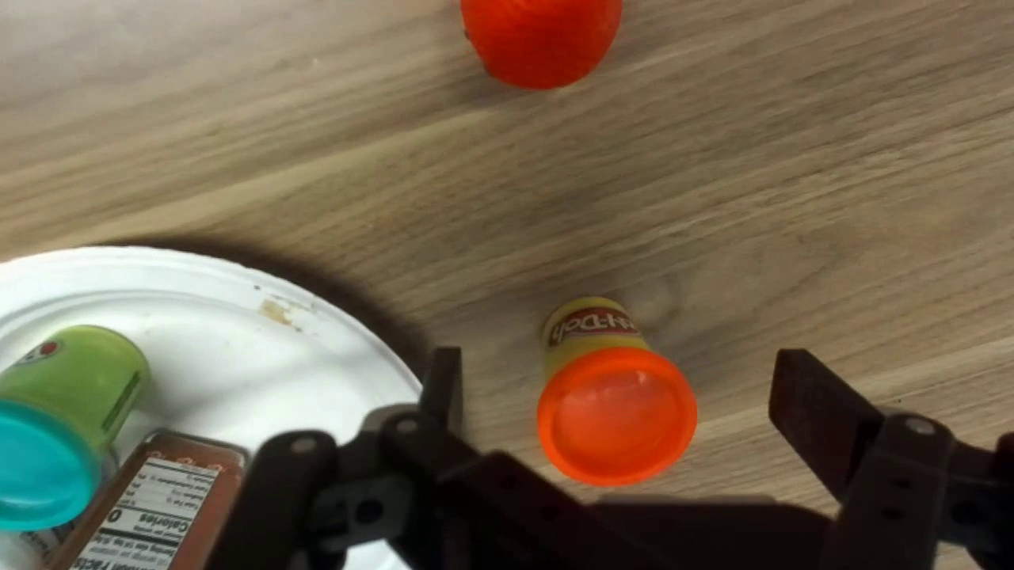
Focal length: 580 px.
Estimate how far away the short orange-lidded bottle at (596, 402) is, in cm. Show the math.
True size: about 4.8 cm
Endpoints: (544, 449), (653, 351)
Size in pixels = sqrt((653 - 544)^2 + (449 - 351)^2) = 147 px
Distance = focal length * true size / size in pixels = 580 * 4.8 / 147 = 18.9 cm
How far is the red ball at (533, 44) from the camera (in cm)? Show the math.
True size: about 3.7 cm
Endpoints: (473, 44), (610, 44)
Size in pixels = 610 - 473 = 137 px
Distance = focal length * true size / size in pixels = 580 * 3.7 / 137 = 15.7 cm
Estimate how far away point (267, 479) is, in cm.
9.8
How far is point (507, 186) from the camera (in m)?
0.204
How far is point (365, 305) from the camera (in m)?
0.222
